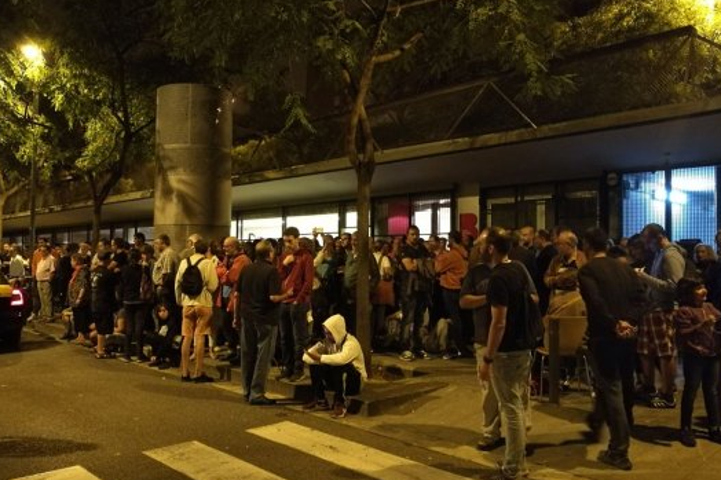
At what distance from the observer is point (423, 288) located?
36.8 feet

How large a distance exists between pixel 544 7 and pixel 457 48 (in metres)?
1.68

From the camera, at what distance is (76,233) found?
38.7 m

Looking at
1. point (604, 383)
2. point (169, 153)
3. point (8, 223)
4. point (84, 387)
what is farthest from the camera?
point (8, 223)

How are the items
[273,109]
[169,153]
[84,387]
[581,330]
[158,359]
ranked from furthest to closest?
1. [273,109]
2. [169,153]
3. [158,359]
4. [84,387]
5. [581,330]

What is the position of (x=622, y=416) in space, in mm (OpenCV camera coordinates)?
(2234, 1503, 6175)

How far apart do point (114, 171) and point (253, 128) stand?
619 cm

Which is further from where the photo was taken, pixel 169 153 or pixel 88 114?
pixel 88 114

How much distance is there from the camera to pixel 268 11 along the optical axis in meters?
8.96

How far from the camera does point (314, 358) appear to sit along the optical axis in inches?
323

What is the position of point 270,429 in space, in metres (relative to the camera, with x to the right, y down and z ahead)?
(-0.96, 2.01, 7.52)

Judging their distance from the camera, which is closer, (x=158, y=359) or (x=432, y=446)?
(x=432, y=446)

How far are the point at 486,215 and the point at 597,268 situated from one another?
10913 millimetres

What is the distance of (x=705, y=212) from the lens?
1384cm

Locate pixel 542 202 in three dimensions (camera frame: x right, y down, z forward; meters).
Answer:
(4.10, -0.84, 16.22)

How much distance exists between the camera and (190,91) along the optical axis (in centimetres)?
1457

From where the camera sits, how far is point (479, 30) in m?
10.5

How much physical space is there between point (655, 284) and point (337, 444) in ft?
12.1

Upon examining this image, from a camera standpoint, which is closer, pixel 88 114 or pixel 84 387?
pixel 84 387

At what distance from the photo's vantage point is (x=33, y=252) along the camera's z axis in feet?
63.0

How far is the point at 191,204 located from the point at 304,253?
17.8 feet

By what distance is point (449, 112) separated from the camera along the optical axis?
51.0ft

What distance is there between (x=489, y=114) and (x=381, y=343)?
5.23 metres
